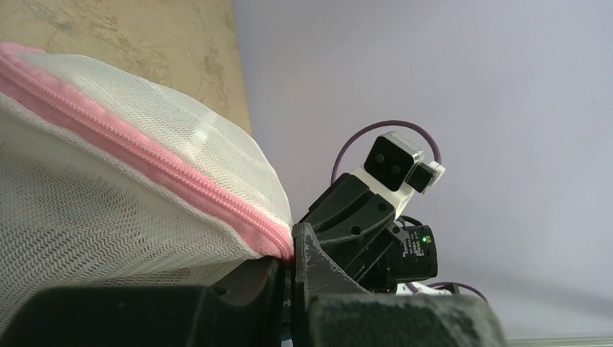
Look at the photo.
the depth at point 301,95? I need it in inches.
30.3 inches.
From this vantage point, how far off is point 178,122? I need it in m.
0.108 metres.
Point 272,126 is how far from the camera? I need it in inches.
30.9 inches.
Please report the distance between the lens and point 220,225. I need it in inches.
3.7 inches.
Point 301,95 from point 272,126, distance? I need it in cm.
10.6 centimetres.
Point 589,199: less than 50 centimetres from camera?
No.
